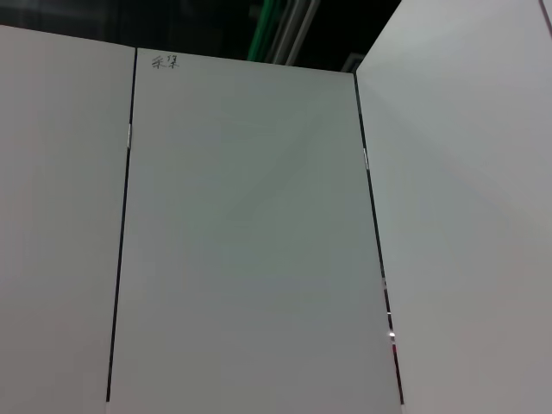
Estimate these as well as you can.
**Find the distance between the point at (105, 272) and the camera. Report lengths in mm. Spell it out.**
Six hundred eighty-seven millimetres

**Range to the point at (536, 27) in mm? Spell it out.**
Five hundred forty-one millimetres

**What distance separates the point at (338, 68) from the camera in mm? Spell it out.**
Two thousand six hundred forty-six millimetres

